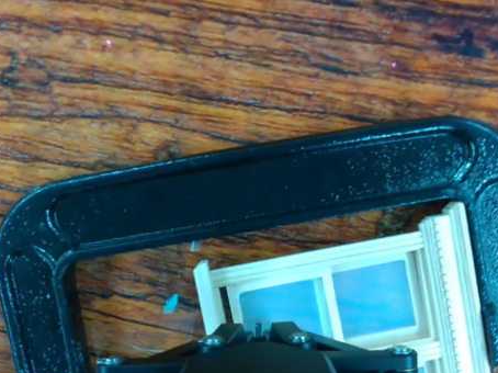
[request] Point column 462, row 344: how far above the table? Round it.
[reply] about 2 cm
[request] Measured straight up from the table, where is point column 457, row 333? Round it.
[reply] about 2 cm
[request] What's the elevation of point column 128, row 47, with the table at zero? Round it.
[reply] about 0 cm
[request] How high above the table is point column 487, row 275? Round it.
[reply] about 2 cm
